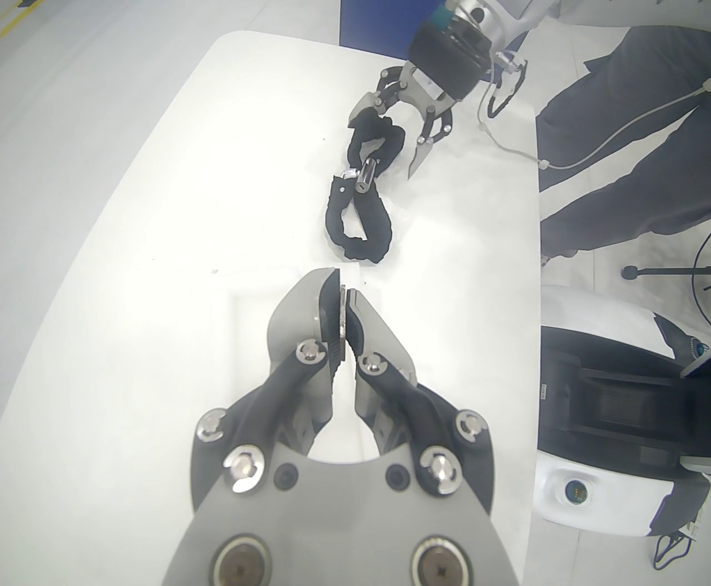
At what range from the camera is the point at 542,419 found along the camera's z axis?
0.68 m

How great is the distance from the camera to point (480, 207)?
1.234 ft

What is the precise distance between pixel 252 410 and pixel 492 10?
1.326 ft

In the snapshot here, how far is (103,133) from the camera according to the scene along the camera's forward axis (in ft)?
3.71

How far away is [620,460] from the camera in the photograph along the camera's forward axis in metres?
0.56

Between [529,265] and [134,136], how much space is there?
5.152 feet

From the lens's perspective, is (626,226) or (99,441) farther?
(626,226)

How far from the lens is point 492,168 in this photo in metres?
0.40

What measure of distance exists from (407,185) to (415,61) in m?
0.17

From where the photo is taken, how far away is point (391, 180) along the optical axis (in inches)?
15.04

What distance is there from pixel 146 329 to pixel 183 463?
0.498ft

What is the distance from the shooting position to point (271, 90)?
1.384ft

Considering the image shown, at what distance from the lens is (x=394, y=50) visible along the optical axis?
603mm

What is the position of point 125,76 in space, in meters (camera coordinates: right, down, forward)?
(-1.120, -1.108, 1.239)

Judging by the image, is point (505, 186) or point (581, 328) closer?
point (505, 186)

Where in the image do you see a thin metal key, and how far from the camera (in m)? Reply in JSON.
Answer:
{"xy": [345, 314], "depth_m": 0.123}

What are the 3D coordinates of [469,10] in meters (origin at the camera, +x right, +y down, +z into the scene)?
(0.127, -0.290, 0.248)

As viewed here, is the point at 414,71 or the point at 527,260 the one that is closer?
the point at 414,71
